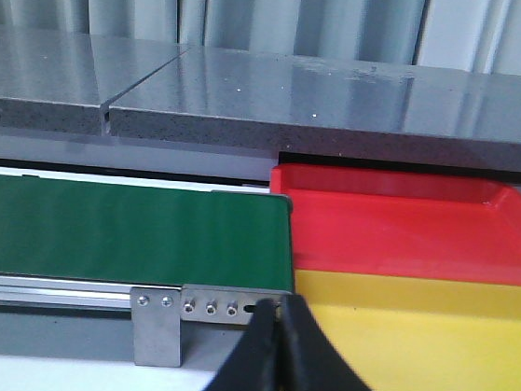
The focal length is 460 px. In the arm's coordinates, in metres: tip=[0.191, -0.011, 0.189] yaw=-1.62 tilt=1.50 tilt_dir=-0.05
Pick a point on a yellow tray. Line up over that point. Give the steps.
Yellow tray: at (474, 360)
Going straight down, the gripper lands: below the image
Gap right in the image: about 0.162 m
Gap up in the image: about 0.189 m
Image right, in the arm's axes = (cos(yaw), sin(yaw)) = (cos(-1.62), sin(-1.62)) = (-0.049, -0.999)
Image up, in the arm's axes = (-sin(yaw), cos(yaw)) = (0.999, -0.049)
Move = gap right * image right + gap up * image up = 0.162 * (-0.049, -0.999) + 0.189 * (0.999, -0.049) = (0.181, -0.171) m
Goal = tip + move = (0.191, -0.011) + (0.181, -0.171) = (0.372, -0.182) m
Distance to move = sqrt(0.181^2 + (-0.171)^2) = 0.249 m
Lined up to begin with (within 0.02 m)? 0.249 >= 0.02, so no
